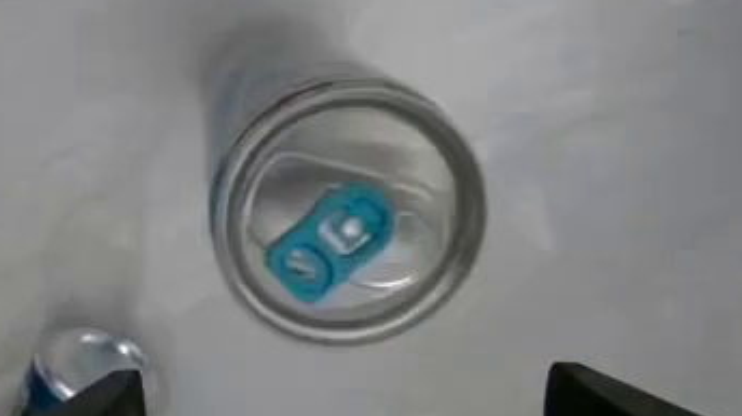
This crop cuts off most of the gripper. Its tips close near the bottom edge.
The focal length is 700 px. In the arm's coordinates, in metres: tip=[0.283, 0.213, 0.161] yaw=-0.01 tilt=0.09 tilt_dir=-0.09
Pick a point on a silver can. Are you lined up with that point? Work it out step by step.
Silver can: pixel (350, 195)
Going straight down, the gripper lands at: (320, 334)
Error right in the picture ≈ 0.004 m
Error up in the picture ≈ 0.028 m
Picture right, in the arm's axes = (cos(yaw), sin(yaw)) = (cos(-0.01), sin(-0.01)) = (1.000, -0.010)
Picture up, in the arm's axes = (-sin(yaw), cos(yaw)) = (0.010, 1.000)
Move = error right · picture right + error up · picture up = 0.004 · (1.000, -0.010) + 0.028 · (0.010, 1.000) = (0.004, 0.028) m
Goal = tip + move = (0.283, 0.213) + (0.004, 0.028) = (0.287, 0.241) m
Distance to move = √(0.004² + 0.028²) = 0.028 m
Lined up (within 0.02 m)? 0.028 ≥ 0.02, so no
